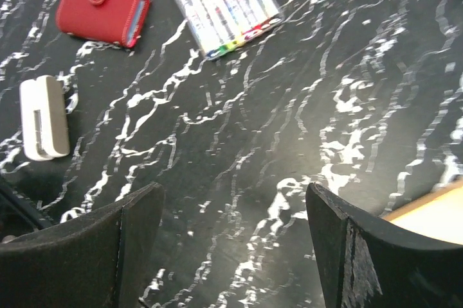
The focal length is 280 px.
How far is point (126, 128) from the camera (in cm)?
34.7
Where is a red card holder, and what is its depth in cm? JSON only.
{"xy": [105, 20], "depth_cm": 34.6}
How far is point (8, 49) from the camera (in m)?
0.389
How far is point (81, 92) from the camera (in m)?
0.363
